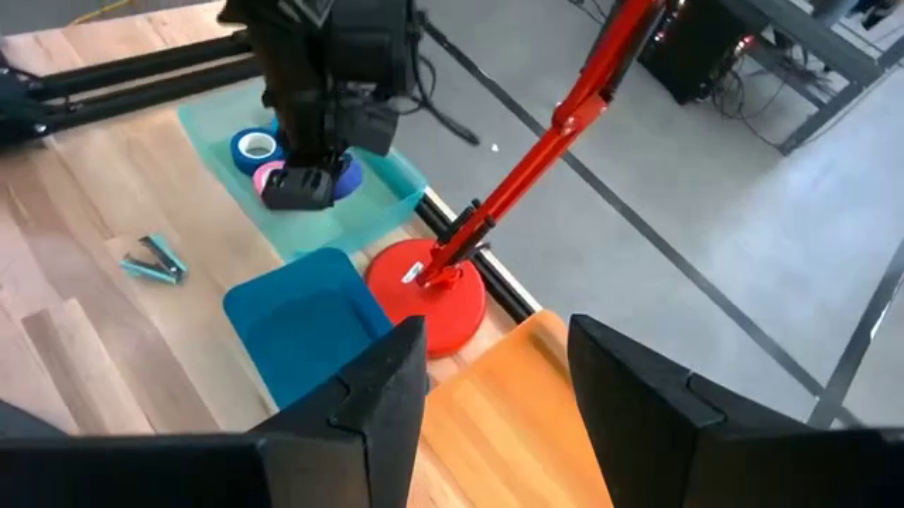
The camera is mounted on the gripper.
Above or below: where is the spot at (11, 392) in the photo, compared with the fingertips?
below
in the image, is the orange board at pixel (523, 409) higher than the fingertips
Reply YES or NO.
NO
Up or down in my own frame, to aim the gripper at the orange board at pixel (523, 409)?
down
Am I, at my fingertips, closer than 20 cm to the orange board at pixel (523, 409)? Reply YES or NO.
NO
